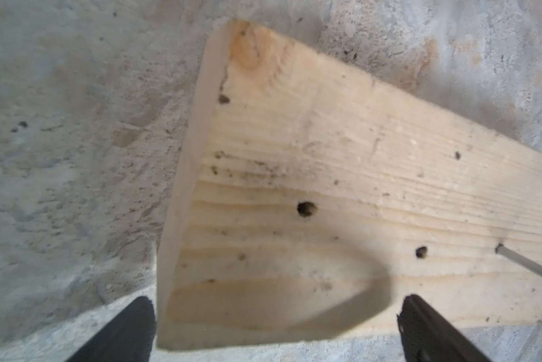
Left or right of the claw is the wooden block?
right
